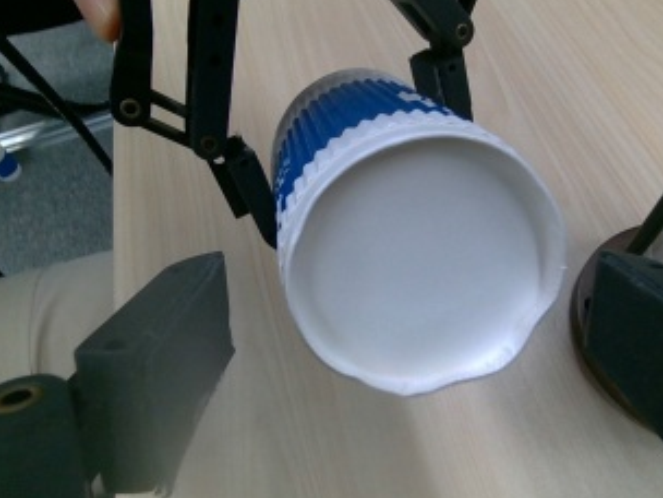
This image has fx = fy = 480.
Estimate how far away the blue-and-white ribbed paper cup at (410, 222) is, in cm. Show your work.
Actual span: about 5.6 cm
Opposite edges: (329, 365), (467, 123)
Span in pixels = sqrt((467 - 329)^2 + (365 - 123)^2) = 279 px
Depth = focal length * actual span / span in pixels = 480 * 5.6 / 279 = 9.6 cm
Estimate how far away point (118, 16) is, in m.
0.117
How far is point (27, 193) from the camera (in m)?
1.167
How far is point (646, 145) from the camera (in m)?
0.278
